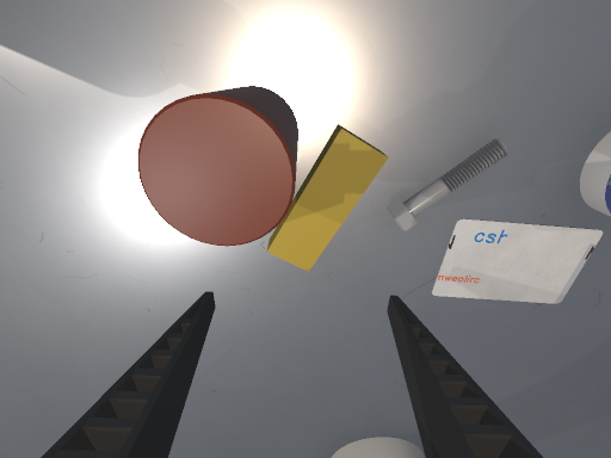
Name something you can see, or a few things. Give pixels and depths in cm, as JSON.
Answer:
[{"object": "bolt", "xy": [446, 184], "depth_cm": 14.4}, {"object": "cylinder", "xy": [221, 163], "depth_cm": 7.6}, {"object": "card", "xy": [513, 260], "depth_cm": 17.8}, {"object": "block", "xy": [326, 198], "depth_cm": 14.5}]

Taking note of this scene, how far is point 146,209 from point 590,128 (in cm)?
22.8

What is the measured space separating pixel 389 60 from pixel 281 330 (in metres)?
0.169

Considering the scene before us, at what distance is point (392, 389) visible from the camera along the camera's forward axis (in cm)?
23.2

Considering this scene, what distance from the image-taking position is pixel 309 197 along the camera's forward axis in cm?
14.4

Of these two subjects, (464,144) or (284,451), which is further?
(284,451)

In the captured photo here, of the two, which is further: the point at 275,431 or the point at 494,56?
the point at 275,431

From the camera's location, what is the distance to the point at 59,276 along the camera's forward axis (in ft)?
0.592

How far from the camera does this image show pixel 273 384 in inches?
8.97

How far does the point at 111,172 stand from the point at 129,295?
8.0 cm

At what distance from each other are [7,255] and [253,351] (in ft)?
0.519

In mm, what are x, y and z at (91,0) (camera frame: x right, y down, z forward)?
(-86, -92, 120)

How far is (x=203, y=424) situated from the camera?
0.819ft

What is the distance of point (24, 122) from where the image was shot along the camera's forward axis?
0.140m

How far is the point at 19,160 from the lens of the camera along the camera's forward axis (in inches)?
5.85

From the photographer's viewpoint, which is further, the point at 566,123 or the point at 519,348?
the point at 519,348

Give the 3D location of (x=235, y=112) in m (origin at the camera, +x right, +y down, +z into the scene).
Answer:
(-0.016, -0.027, 0.071)

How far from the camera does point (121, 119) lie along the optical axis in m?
0.140
